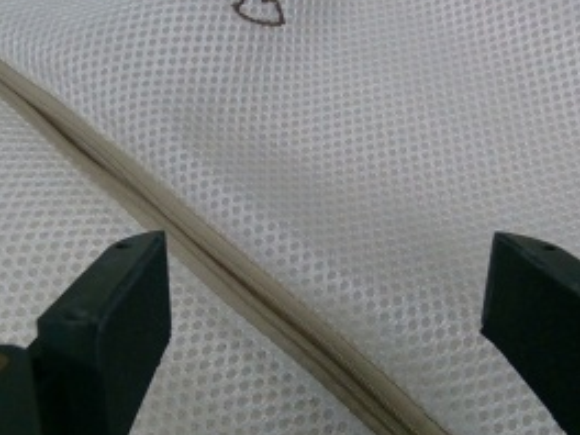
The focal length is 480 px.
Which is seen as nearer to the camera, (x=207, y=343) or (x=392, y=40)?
(x=207, y=343)

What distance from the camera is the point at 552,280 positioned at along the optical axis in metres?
0.078

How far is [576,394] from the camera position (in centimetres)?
7.3

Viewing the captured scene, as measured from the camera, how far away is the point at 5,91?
0.588ft

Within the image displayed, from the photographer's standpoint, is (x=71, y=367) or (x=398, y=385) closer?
(x=71, y=367)

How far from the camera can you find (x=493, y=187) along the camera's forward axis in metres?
0.167

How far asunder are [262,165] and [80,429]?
0.113m

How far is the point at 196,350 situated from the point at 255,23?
123 mm

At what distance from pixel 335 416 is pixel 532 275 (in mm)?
76

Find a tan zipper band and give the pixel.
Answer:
(260, 297)

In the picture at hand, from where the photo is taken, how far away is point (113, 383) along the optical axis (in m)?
0.069

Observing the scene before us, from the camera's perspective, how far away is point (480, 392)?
0.437ft

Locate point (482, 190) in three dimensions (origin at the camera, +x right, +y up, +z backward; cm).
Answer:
(6.7, 0.9, -16.6)

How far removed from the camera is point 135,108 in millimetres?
170

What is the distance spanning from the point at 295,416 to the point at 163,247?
7.0 centimetres

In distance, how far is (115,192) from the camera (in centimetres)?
16.2

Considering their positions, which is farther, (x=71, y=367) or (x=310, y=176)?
(x=310, y=176)

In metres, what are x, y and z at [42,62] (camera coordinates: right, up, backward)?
(-0.093, 0.058, -0.179)
